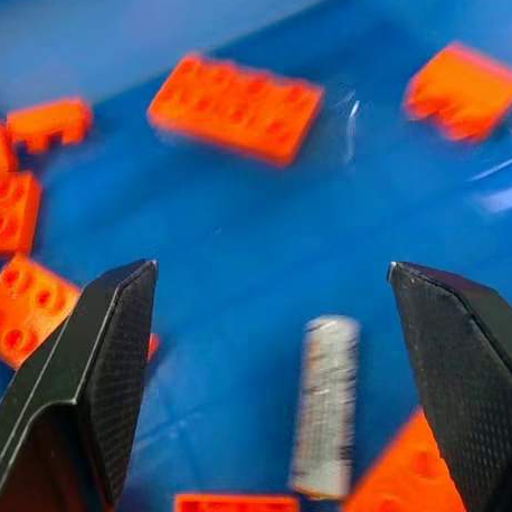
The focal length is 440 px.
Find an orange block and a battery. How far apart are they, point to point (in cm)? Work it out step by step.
Orange block: at (255, 112), depth ≈ 17.6 cm
Battery: at (322, 456), depth ≈ 12.3 cm
Gap in the image plane ≈ 11.3 cm
Depth gap = 17.6 − 12.3 = 5.3 cm
Total distance = √(gap in the image plane² + depth gap²) = √(11.3² + 5.3²) = 12.5 cm
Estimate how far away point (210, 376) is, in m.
0.145
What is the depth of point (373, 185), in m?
0.166
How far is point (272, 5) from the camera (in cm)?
20.3
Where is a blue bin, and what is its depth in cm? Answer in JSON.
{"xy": [263, 248], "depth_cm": 16.3}
